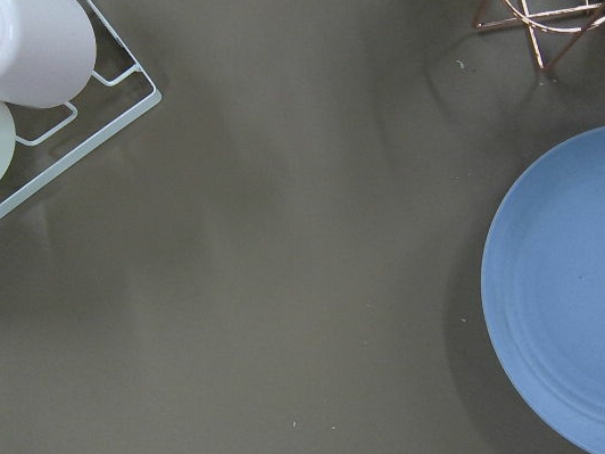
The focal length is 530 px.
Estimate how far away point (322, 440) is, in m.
0.361
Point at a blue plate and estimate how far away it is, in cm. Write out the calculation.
Position in the image: (574, 269)
Edge pixels: (574, 138), (574, 443)
Size in the image = 443 - 138 = 305 px
True size ~ 20.1 cm
Depth = focal length * true size / size in the image = 530 * 20.1 / 305 = 34.9 cm
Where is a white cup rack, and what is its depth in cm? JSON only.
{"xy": [123, 95], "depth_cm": 40.3}
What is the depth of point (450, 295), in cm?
37.2
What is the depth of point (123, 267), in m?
0.384
